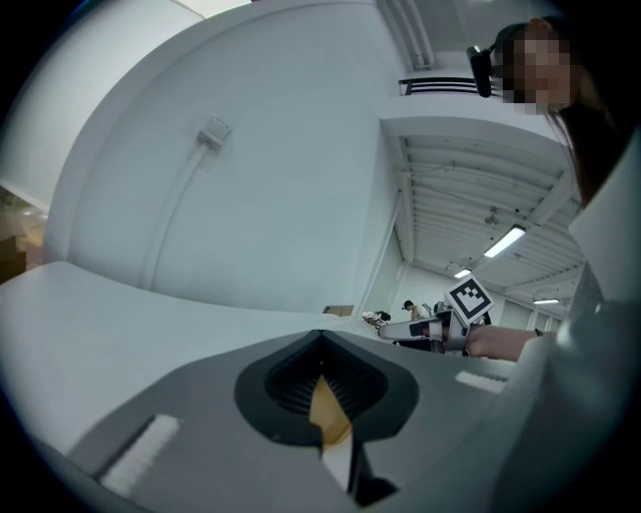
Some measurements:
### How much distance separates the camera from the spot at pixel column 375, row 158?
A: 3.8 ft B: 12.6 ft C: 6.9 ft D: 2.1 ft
A

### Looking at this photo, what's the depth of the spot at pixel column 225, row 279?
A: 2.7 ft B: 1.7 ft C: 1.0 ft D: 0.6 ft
B

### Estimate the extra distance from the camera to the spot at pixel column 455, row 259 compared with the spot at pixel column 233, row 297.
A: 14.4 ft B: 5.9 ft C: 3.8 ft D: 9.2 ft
D

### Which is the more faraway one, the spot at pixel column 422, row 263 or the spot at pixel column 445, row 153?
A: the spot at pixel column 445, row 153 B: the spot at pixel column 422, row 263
B

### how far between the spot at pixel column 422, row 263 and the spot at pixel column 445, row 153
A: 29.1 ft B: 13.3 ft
B

